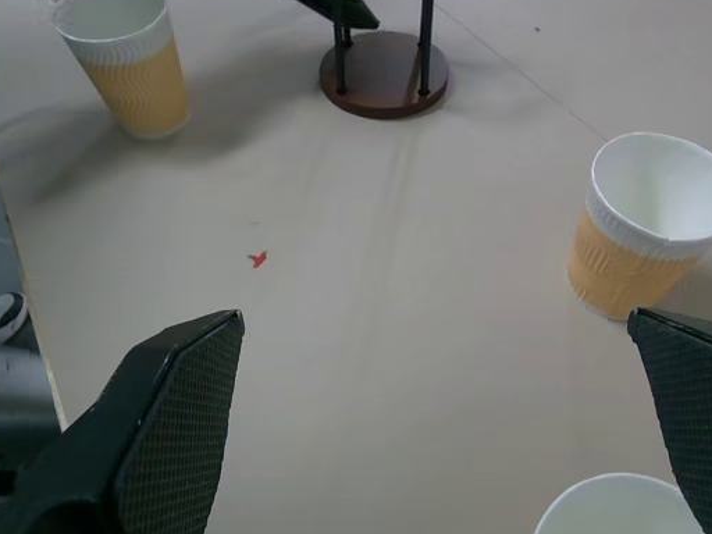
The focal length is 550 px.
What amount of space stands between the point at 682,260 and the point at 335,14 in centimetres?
29.6

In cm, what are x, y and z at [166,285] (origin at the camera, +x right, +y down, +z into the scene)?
(-11.3, 1.1, 33.0)

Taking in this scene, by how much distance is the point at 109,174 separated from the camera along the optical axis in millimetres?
389

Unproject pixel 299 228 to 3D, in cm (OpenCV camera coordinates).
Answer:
(-3.6, -2.4, 35.4)

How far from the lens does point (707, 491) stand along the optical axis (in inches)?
3.01

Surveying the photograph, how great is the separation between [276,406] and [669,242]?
0.21 metres

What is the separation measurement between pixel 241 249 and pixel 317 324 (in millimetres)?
74

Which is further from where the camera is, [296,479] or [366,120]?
[366,120]

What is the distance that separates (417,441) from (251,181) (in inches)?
8.21

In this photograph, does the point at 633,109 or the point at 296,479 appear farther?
the point at 633,109

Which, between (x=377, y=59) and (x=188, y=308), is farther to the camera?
(x=377, y=59)

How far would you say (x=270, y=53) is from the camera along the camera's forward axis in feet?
1.53

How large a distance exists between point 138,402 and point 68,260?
1.043 feet

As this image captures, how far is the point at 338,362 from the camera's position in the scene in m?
0.30

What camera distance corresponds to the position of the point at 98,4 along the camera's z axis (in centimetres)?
37.7

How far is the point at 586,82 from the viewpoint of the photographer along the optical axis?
439 mm

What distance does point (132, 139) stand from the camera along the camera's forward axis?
16.17 inches

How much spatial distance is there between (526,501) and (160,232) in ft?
0.87

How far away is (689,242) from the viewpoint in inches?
9.67

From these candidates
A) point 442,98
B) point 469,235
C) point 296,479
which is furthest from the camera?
point 442,98

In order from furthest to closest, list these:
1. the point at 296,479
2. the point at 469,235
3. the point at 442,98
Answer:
the point at 442,98 > the point at 469,235 > the point at 296,479

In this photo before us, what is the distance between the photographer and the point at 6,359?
47.7cm

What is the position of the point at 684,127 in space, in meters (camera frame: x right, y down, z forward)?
(0.251, -0.107, 0.405)
